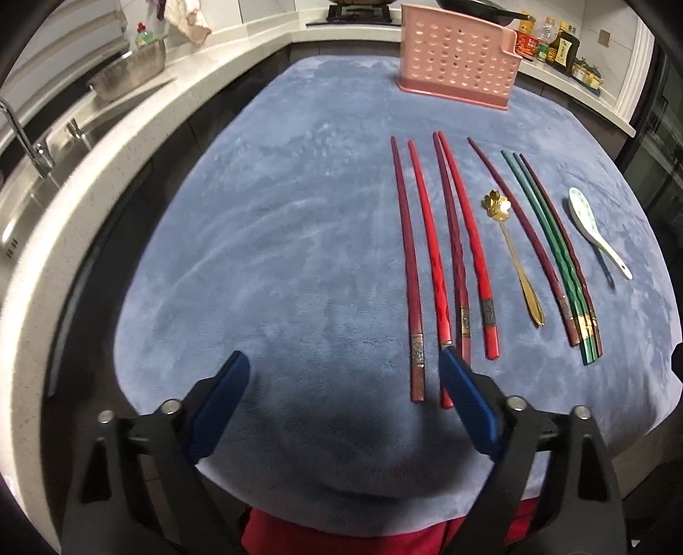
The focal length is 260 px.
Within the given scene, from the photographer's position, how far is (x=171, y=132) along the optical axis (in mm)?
249

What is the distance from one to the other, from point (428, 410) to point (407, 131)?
266 millimetres

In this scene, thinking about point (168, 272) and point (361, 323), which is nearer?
point (361, 323)

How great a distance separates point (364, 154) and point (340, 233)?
0.321 ft

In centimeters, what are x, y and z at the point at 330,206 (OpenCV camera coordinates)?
(-0.9, -5.4, 19.8)

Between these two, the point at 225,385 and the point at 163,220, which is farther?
the point at 163,220

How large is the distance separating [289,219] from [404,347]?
0.407ft

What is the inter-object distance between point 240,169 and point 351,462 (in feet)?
0.852

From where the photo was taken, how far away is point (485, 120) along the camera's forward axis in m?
0.276

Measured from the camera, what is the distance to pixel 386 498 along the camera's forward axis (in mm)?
105

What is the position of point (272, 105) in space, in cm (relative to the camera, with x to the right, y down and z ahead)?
(-9.7, -23.9, 29.9)

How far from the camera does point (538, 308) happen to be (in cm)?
14.9

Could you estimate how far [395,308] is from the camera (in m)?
0.158

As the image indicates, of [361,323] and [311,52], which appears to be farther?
[311,52]

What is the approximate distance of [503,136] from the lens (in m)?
0.256

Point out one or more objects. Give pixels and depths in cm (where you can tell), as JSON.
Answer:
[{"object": "pink perforated utensil holder", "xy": [459, 68], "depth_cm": 25.7}, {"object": "sink", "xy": [25, 179]}, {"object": "steel bowl", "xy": [127, 74]}, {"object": "gold spoon", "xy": [515, 255], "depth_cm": 17.2}, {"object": "blue-grey cloth", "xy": [278, 238], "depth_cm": 18.6}, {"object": "white ceramic spoon", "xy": [595, 230]}]

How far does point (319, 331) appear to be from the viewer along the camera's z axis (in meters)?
0.153

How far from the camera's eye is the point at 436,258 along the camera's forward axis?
170 millimetres
